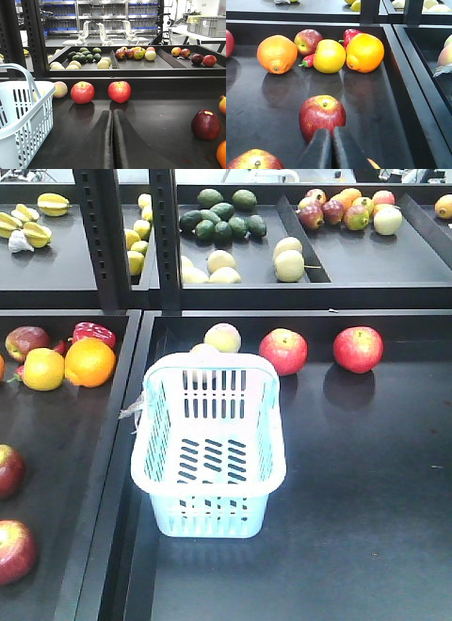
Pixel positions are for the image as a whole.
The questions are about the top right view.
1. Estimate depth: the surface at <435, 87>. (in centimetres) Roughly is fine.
51
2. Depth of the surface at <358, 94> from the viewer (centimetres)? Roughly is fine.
61
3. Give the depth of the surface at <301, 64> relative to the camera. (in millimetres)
693
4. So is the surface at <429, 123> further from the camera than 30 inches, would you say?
No
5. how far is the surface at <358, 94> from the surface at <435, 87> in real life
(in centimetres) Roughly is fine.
17
